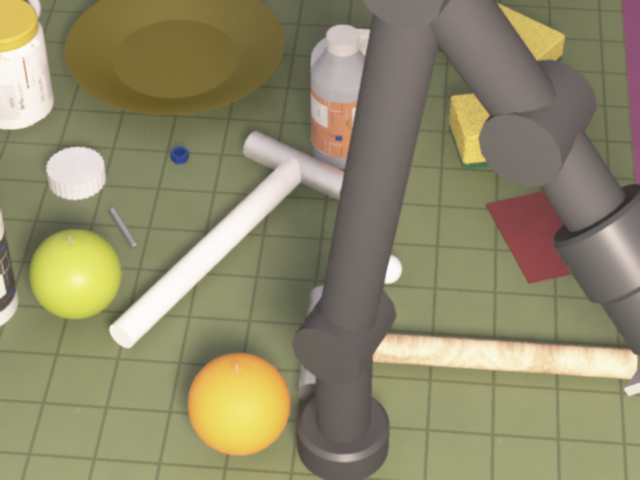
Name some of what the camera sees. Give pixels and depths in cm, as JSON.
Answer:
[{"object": "cap", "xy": [76, 173], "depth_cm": 148.1}, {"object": "hammer", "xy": [229, 230], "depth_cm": 141.8}]

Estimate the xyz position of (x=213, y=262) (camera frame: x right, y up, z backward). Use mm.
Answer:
(-95, -20, -1403)

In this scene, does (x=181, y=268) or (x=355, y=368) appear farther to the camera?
(x=181, y=268)

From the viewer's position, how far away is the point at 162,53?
1.63m

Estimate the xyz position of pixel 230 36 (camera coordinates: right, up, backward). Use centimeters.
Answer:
(-9.3, 21.2, -165.0)

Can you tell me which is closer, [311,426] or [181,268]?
[311,426]

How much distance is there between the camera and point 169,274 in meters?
1.38

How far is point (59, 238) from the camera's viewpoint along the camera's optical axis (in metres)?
1.34

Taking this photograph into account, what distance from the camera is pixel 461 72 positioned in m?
0.96

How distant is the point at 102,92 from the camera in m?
1.56

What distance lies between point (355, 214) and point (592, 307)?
40.3 centimetres

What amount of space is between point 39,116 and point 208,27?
21.9cm

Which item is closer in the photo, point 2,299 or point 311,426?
point 311,426

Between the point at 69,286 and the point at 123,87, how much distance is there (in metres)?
0.33

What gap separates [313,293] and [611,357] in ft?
0.85

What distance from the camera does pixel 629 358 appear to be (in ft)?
4.30

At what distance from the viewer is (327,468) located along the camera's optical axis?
1237 millimetres

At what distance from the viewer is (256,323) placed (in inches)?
53.99
